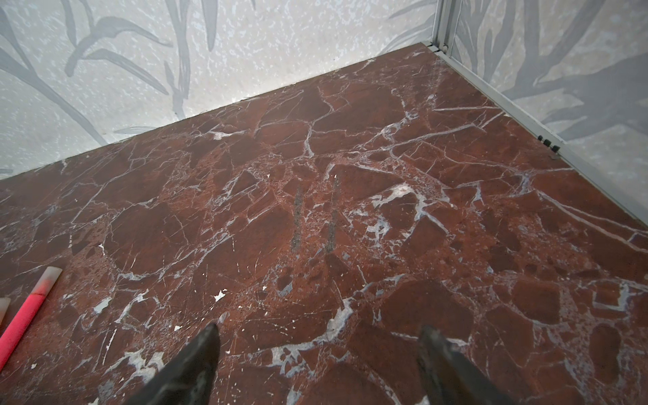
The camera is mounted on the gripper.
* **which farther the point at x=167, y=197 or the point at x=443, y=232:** the point at x=167, y=197
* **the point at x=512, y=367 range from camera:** 16.8 cm
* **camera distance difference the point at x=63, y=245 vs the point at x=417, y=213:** 10.0 cm
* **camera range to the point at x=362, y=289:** 22.2 cm
